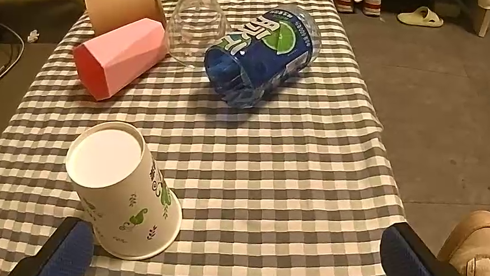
Q1. What does the blue-labelled plastic bottle measure lengthwise, in inches? Answer in JSON.
A1. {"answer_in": 4.8}

Q2. How wide does the blue-labelled plastic bottle measure, in inches? Answer in JSON.
A2. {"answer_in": 2.5}

Q3. What's the camera's distance to the brown paper cup at (127, 2), in inches? Answer in JSON.
A3. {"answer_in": 14.8}

